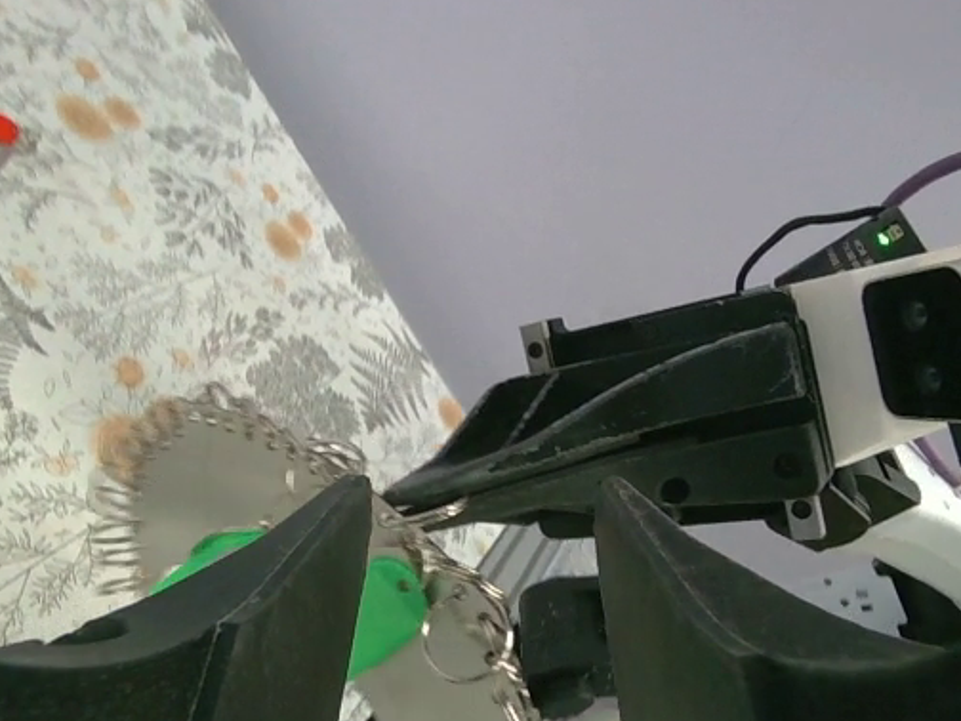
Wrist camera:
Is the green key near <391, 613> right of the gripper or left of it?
Left.
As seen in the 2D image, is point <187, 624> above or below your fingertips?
Below.
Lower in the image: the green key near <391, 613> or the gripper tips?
The green key near <391, 613>.
